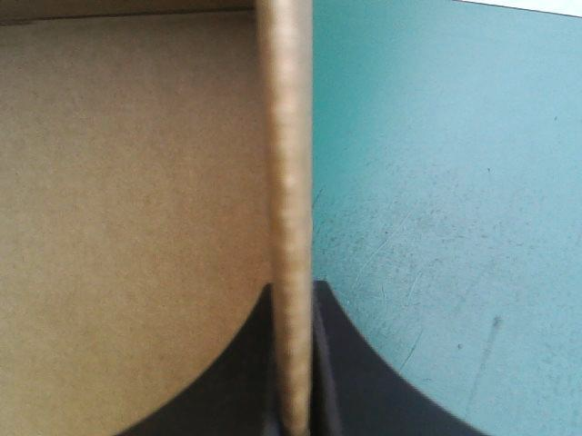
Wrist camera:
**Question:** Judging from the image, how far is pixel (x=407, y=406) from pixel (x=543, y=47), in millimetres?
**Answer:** Approximately 526 mm.

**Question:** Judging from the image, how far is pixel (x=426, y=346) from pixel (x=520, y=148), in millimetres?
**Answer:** Approximately 214 mm.

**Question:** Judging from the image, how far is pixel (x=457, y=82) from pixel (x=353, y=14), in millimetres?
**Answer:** Approximately 161 mm.

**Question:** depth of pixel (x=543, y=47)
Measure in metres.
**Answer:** Roughly 0.487 m.

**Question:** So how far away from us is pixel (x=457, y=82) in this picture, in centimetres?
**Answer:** It's roughly 48.8 cm from the lens.

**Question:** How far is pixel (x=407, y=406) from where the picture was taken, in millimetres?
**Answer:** Somewhere near 67 mm.

